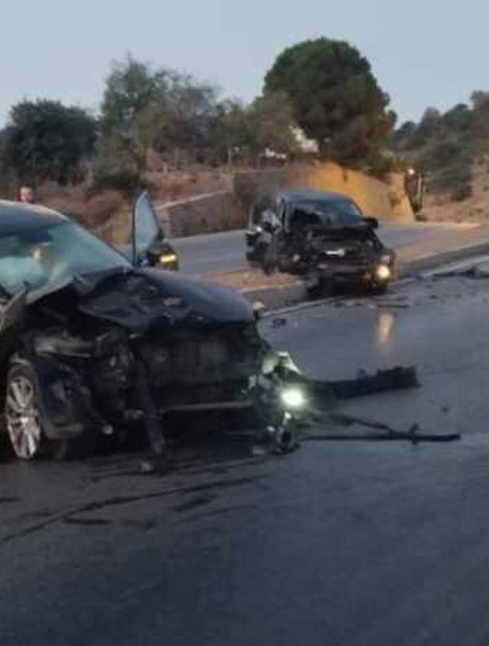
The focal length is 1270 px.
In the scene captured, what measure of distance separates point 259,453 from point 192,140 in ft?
184

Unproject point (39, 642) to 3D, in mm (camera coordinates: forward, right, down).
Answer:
(4934, -796, 1234)

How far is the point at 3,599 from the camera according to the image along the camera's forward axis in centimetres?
545

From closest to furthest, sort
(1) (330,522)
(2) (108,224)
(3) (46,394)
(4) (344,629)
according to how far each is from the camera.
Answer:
1. (4) (344,629)
2. (1) (330,522)
3. (3) (46,394)
4. (2) (108,224)

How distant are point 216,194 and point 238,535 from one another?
44.6 m

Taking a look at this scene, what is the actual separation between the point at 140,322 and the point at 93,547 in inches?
78.0

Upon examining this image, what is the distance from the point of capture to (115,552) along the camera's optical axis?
6119mm

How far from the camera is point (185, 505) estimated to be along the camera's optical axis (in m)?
6.94

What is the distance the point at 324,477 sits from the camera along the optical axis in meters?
7.52

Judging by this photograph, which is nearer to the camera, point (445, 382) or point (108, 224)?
point (445, 382)

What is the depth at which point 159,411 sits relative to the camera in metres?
8.06

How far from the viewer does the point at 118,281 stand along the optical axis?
333 inches

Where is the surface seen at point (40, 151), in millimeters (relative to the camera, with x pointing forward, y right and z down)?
(51091, -8315, -6985)

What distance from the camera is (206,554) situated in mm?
6080

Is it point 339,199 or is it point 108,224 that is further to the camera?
point 108,224

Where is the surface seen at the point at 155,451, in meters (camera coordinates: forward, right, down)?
(8.06, -0.56, 0.81)

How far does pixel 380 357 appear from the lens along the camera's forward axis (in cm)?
1284

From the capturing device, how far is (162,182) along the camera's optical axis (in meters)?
54.6

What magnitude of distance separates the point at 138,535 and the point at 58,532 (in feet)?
1.35

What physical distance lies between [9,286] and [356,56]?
65820 millimetres

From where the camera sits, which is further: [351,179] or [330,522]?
[351,179]

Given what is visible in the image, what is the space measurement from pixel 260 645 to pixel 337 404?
16.4 feet

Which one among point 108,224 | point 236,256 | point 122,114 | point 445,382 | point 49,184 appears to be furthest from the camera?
point 122,114
